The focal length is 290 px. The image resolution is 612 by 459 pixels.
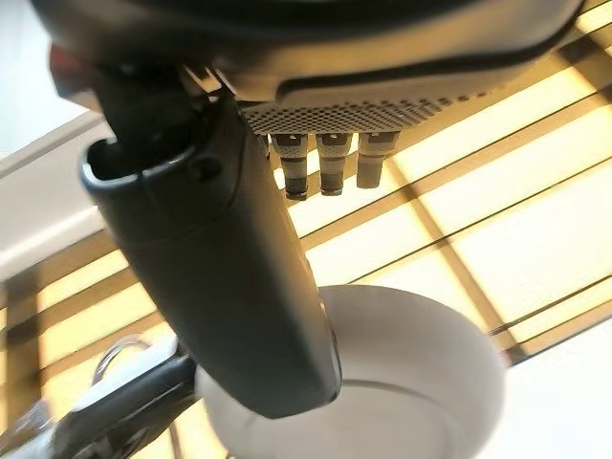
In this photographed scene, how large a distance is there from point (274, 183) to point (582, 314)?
0.74 m

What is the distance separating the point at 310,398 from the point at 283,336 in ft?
0.11

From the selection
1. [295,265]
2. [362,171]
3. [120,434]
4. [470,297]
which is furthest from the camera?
[470,297]

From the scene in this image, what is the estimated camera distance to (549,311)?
1.875 ft

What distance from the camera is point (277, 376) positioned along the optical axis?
0.09m

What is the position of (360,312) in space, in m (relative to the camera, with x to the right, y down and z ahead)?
(0.033, 0.044, 0.173)

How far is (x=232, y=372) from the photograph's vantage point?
8.2 centimetres

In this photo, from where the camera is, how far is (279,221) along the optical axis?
0.220 feet

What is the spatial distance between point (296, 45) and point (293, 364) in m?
0.08

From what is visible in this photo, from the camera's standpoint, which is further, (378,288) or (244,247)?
(378,288)

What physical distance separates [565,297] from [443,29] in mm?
741

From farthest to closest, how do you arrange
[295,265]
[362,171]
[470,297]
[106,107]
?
[470,297] → [362,171] → [295,265] → [106,107]

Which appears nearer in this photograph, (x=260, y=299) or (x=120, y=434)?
(x=260, y=299)

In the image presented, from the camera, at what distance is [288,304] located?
0.239 ft

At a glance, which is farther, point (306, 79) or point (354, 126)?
point (354, 126)

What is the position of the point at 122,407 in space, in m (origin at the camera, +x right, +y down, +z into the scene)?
(-0.141, 0.130, 0.223)

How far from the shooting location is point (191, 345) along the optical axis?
0.248 ft

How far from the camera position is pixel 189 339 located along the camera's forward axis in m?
0.07

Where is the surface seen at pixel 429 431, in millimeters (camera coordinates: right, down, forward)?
(85, 132, 199)

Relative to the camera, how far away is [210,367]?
0.08 m

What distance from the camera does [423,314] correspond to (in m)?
0.18

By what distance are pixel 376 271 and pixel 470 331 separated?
512mm

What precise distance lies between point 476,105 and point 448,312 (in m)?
0.77
